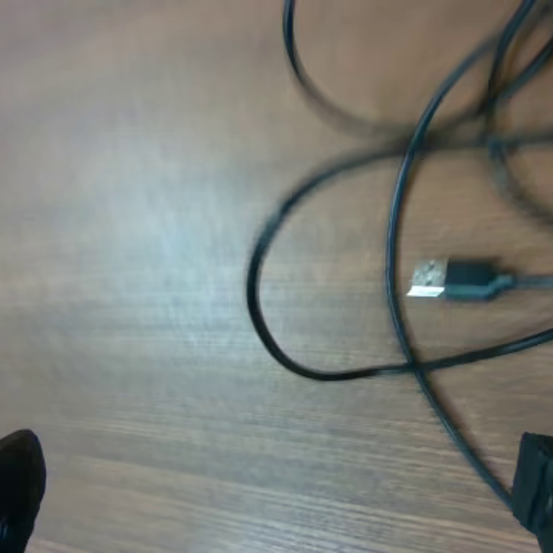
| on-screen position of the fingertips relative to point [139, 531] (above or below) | above |
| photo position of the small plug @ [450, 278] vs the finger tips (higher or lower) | higher |
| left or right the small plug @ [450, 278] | right |
